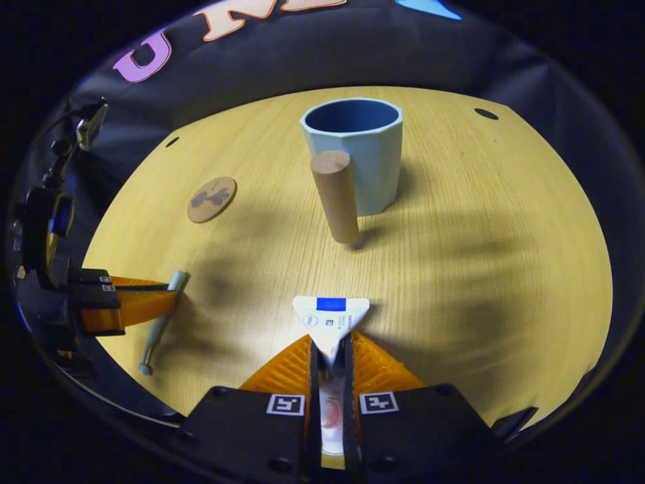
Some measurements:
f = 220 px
What's the range from the camera to point <218, 274>? -> 20.2cm.
If you measured straight from point <459, 167> to point <218, 274> with a ruler, what would you get? -> 30.2cm
Measure the straight-line distance from point <429, 146> to point <155, 202>. -> 46.8cm
